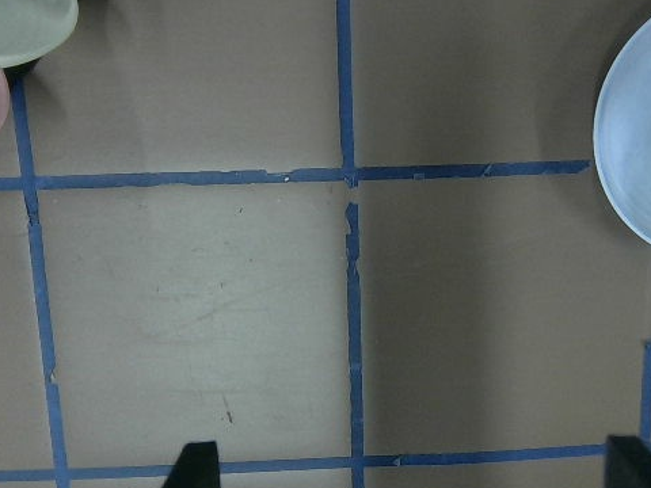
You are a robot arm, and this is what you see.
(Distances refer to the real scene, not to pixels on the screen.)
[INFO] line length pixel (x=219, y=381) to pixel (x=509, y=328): 23.9 cm.
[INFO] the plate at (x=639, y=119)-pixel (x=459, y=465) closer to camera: The plate at (x=639, y=119).
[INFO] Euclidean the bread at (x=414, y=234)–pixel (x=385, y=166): Not found.
